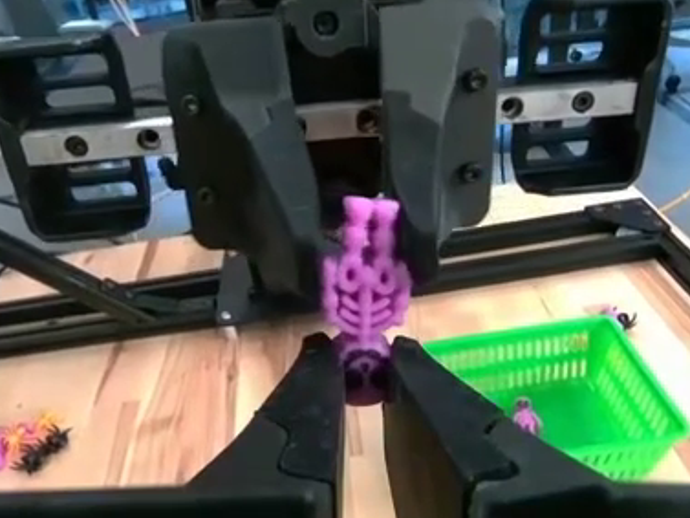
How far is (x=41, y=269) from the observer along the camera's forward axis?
0.53m

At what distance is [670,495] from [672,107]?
3202mm

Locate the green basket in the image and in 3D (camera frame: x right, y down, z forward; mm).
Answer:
(562, 383), at (170, 98, 471)

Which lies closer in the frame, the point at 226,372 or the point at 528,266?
the point at 226,372

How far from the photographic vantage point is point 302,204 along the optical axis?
10.7 cm

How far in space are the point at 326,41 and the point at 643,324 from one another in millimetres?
453

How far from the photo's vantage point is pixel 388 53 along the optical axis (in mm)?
141

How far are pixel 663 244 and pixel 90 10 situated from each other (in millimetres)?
3111

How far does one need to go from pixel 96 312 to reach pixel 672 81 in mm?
3120

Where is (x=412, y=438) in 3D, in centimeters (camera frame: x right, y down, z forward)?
(0.9, 2.4, 7.8)

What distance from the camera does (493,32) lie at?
15.0 centimetres

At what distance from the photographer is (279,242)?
0.11 metres

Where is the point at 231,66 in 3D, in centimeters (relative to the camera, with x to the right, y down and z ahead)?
(-2.7, -4.5, 13.8)

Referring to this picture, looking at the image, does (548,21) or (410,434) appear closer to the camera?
(410,434)

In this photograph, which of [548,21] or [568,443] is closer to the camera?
[548,21]

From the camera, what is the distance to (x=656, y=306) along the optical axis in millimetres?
531

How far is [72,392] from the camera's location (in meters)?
0.53

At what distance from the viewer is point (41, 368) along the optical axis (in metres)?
0.56
